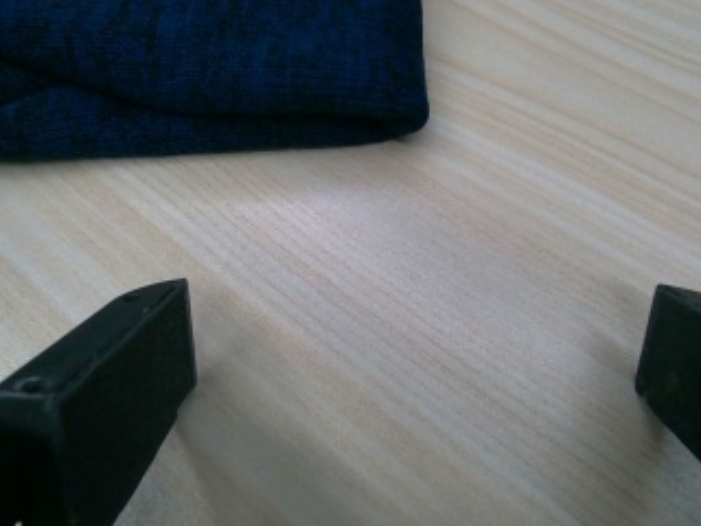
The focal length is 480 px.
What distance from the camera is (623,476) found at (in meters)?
0.093

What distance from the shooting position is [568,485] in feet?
0.303

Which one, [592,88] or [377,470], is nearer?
[377,470]

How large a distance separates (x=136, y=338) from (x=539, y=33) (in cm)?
14.6

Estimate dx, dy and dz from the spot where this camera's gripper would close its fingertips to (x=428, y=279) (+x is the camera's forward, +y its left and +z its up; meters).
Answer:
(0.001, -0.006, 0.003)

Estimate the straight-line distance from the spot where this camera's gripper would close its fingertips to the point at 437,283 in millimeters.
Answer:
8

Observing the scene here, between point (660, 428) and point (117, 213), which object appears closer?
point (660, 428)

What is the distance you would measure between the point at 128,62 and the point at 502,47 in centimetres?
10.7

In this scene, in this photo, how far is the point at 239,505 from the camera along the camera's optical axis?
0.094m

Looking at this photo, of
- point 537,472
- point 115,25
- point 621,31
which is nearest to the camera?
point 537,472

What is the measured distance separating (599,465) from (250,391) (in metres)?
0.073

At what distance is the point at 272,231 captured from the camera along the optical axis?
12.1cm

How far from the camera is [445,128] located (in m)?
0.133

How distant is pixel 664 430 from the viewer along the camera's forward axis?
0.096m

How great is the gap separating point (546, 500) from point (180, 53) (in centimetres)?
13.0

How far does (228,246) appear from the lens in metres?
0.119

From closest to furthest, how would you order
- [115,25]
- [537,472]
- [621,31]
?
[537,472] → [115,25] → [621,31]

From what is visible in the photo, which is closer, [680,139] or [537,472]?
[537,472]

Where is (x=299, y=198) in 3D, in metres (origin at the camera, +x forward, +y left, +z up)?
(0.125, 0.013, 0.017)

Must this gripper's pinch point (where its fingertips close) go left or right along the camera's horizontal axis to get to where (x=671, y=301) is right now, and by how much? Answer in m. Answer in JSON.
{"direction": "right", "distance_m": 0.040}

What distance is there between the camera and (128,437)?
66mm

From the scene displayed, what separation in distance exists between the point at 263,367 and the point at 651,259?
95 millimetres

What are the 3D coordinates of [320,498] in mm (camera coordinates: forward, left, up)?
(94, 6, -46)

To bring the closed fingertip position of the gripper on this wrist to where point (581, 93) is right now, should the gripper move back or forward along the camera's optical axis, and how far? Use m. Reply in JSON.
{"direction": "forward", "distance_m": 0.024}

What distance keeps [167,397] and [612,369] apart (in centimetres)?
9.0

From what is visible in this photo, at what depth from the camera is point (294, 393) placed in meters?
0.103

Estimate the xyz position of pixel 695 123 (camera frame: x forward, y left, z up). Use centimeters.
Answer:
(12.9, -9.7, 3.9)
